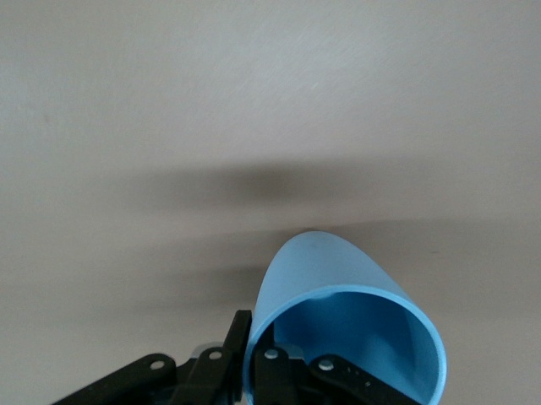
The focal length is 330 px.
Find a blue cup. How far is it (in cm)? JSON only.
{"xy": [331, 303], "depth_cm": 23.5}
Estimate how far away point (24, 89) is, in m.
0.21
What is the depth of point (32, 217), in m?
0.23
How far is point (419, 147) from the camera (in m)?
0.21
